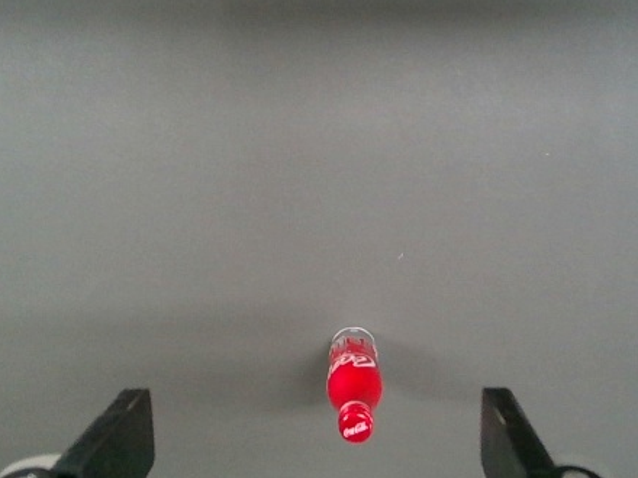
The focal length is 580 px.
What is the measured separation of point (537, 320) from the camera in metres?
0.632

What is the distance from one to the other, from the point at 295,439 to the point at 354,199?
0.923 ft

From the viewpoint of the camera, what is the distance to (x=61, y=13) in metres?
0.602

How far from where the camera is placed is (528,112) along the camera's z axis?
1.948 ft

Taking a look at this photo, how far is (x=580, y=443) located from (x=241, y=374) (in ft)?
1.293

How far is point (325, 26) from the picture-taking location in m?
0.592

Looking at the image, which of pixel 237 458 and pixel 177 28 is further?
pixel 237 458

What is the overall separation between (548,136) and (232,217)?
13.80 inches

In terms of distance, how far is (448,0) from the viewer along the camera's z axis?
1.906 ft

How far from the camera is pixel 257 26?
0.595 meters

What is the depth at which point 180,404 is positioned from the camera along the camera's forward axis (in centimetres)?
66.9

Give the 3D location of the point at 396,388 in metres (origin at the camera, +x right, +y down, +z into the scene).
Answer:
(0.088, 0.168, 0.656)

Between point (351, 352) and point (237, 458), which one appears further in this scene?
point (237, 458)

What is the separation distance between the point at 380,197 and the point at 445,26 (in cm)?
19.3

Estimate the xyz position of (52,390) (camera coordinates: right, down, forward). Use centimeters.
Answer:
(-29.7, 16.9, 67.8)

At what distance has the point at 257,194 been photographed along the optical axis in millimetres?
626

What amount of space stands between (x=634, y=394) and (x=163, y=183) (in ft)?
1.877

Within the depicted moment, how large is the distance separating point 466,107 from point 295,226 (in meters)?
0.224

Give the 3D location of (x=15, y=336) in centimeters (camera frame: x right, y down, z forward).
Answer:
(-33.5, 10.7, 66.8)

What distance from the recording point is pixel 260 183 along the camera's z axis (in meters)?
0.624
